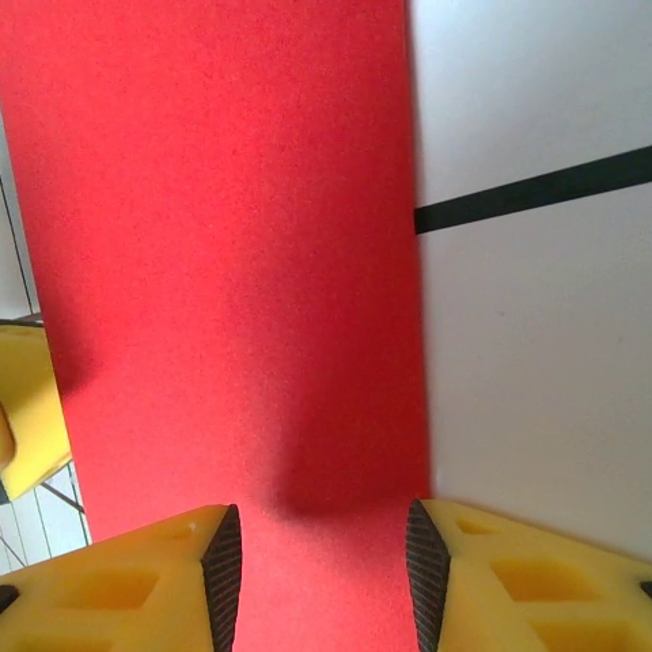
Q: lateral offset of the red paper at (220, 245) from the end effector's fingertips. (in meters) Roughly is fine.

0.02 m left

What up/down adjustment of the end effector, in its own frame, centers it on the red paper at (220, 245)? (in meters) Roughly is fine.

0.04 m up

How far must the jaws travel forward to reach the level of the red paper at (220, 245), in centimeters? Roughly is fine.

3 cm

